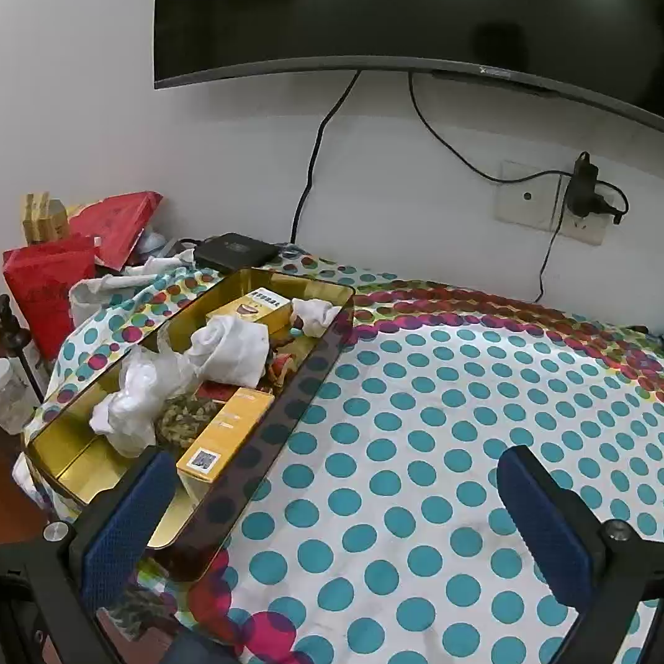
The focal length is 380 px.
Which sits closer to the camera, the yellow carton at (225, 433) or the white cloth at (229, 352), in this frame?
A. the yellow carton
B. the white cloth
A
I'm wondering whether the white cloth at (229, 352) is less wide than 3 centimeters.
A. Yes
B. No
B
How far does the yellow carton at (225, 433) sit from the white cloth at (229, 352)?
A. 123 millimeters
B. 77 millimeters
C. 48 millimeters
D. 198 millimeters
B
